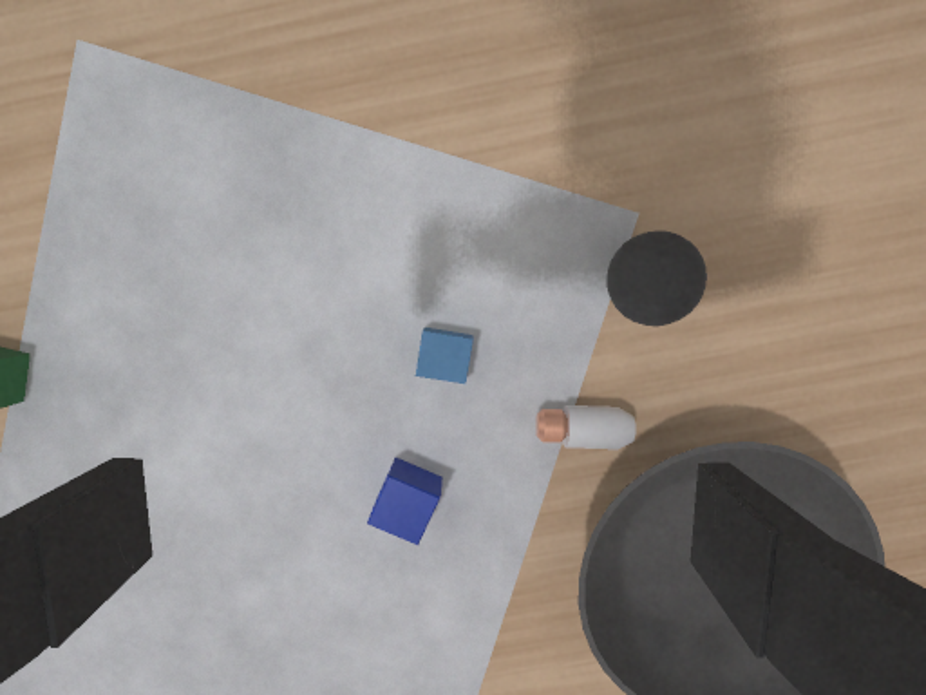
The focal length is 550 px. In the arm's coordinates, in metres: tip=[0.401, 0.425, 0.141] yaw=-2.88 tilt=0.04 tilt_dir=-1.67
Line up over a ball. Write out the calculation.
Ball: pixel (657, 277)
Where the gripper would land: (446, 364)
Offset right in the picture ≈ 0.090 m
Offset up in the picture ≈ 0.042 m
Picture right, in the arm's axes = (cos(yaw), sin(yaw)) = (cos(-2.88), sin(-2.88)) = (-0.966, -0.259)
Picture up, in the arm's axes = (-sin(yaw), cos(yaw)) = (0.259, -0.966)
Move = offset right · picture right + offset up · picture up = 0.090 · (-0.966, -0.259) + 0.042 · (0.259, -0.966) = (-0.076, -0.064) m
Target = tip + move = (0.401, 0.425) + (-0.076, -0.064) = (0.325, 0.361) m
Length of the move = √((-0.076)² + (-0.064)²) = 0.099 m
Lined up already (within 0.02 m)? 0.099 ≥ 0.02, so no
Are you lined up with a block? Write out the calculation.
Block: pixel (444, 355)
Where the gripper would land: (446, 364)
Offset right in the picture ≈ -0.001 m
Offset up in the picture ≈ 0.004 m
Picture right, in the arm's axes = (cos(yaw), sin(yaw)) = (cos(-2.88), sin(-2.88)) = (-0.966, -0.259)
Picture up, in the arm's axes = (-sin(yaw), cos(yaw)) = (0.259, -0.966)
Move = offset right · picture right + offset up · picture up = -0.001 · (-0.966, -0.259) + 0.004 · (0.259, -0.966) = (0.002, -0.004) m
Target = tip + move = (0.401, 0.425) + (0.002, -0.004) = (0.403, 0.421) m
Length of the move = √(0.002² + (-0.004)²) = 0.004 m
Lined up (within 0.02 m)? 0.004 < 0.02, so yes
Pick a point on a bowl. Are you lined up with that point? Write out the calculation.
Bowl: pixel (659, 587)
Where the gripper would land: (446, 364)
Offset right in the picture ≈ 0.113 m
Offset up in the picture ≈ -0.122 m
Picture right, in the arm's axes = (cos(yaw), sin(yaw)) = (cos(-2.88), sin(-2.88)) = (-0.966, -0.259)
Picture up, in the arm's axes = (-sin(yaw), cos(yaw)) = (0.259, -0.966)
Move = offset right · picture right + offset up · picture up = 0.113 · (-0.966, -0.259) + (-0.122) · (0.259, -0.966) = (-0.141, 0.089) m
Target = tip + move = (0.401, 0.425) + (-0.141, 0.089) = (0.260, 0.514) m
Length of the move = √((-0.141)² + 0.089²) = 0.167 m
Lined up (within 0.02 m)? 0.167 ≥ 0.02, so no
